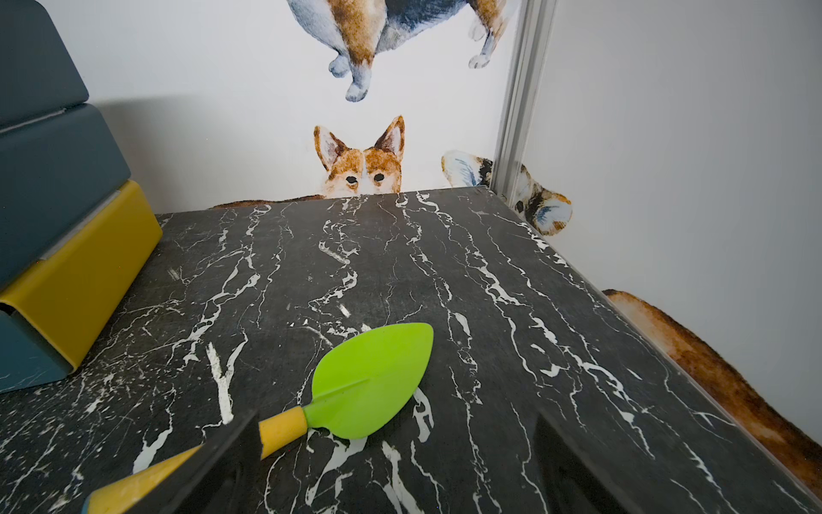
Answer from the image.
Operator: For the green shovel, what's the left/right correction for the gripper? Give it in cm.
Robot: 2.4 cm left.
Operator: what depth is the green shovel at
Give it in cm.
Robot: 21.9 cm.
